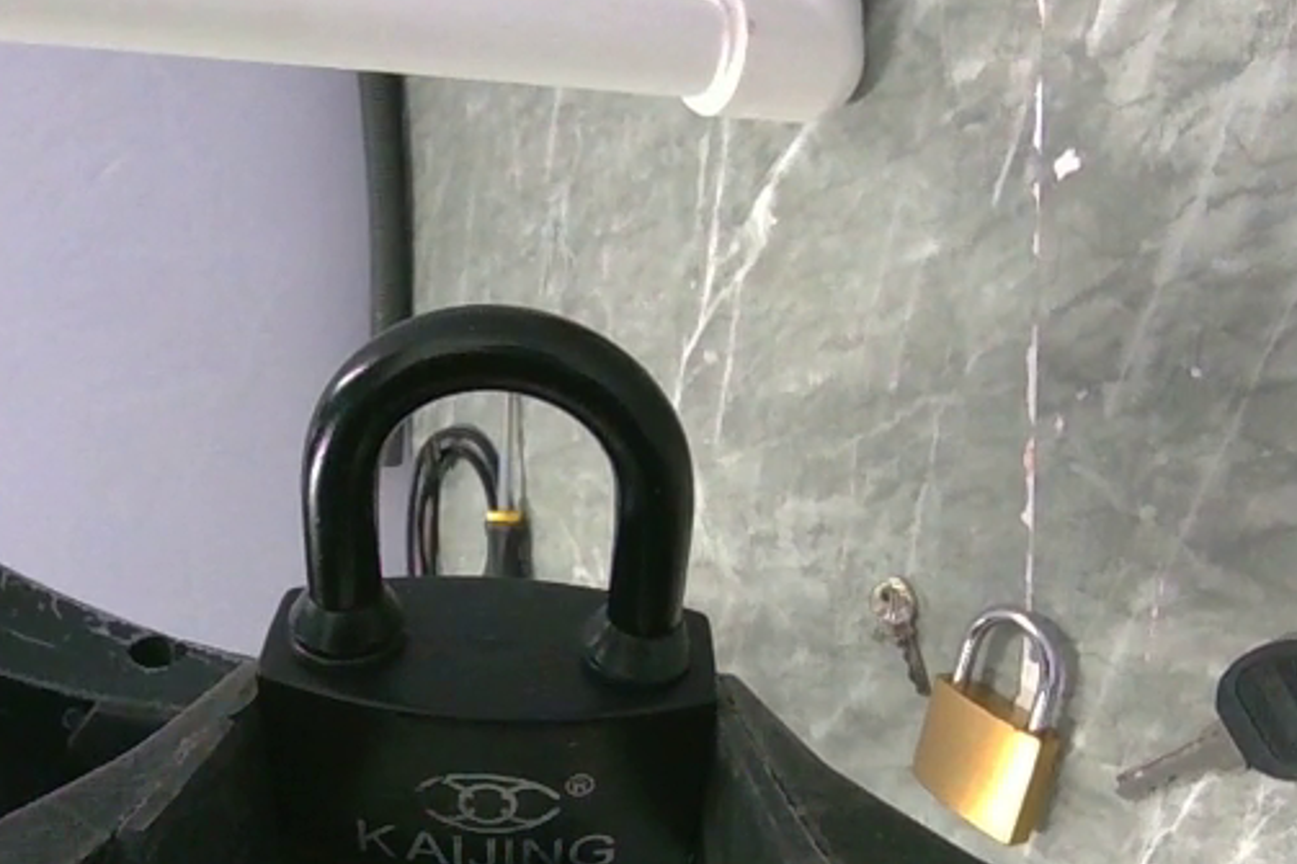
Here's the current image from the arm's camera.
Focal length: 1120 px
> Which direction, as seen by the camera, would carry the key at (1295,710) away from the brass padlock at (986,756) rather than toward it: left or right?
right
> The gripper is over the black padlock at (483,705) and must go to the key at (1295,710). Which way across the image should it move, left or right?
right
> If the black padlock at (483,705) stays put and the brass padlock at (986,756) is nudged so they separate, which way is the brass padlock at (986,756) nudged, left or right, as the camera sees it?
right
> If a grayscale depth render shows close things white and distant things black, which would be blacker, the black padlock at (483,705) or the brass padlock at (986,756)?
the brass padlock
